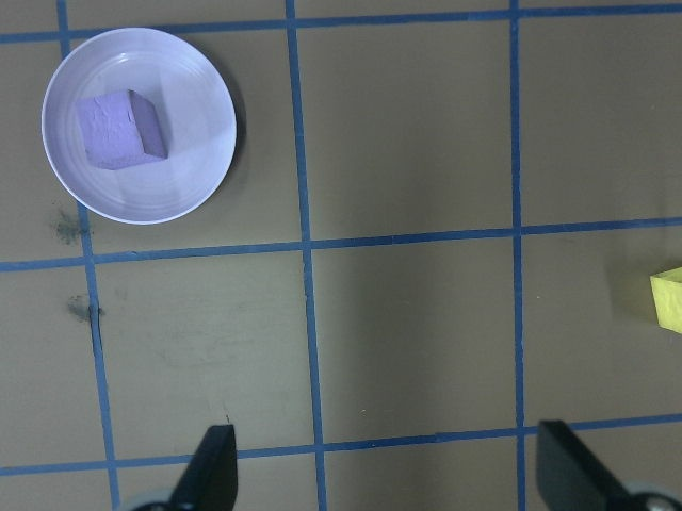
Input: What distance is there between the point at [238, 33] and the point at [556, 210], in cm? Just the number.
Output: 40.4
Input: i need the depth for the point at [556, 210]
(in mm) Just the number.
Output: 562
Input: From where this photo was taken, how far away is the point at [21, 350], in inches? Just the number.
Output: 21.7
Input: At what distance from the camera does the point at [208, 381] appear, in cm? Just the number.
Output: 56.4
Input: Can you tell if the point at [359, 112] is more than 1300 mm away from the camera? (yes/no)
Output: No
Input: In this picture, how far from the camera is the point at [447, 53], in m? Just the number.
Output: 0.540
